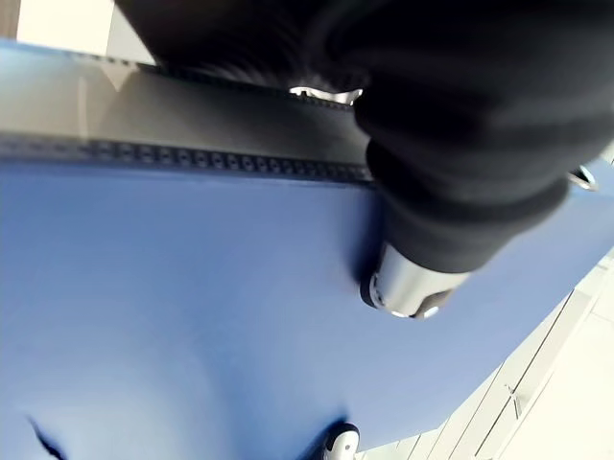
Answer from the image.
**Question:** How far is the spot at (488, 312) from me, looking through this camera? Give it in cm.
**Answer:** Approximately 15 cm.

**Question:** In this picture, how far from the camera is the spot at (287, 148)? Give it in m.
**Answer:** It's roughly 0.07 m from the lens.

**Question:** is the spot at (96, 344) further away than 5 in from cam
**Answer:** No

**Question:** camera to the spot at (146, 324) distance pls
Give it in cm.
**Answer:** I'd say 8 cm.

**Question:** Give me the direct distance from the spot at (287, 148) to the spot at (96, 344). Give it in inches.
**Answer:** Looks like 3 in.

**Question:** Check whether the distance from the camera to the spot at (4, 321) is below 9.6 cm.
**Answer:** Yes

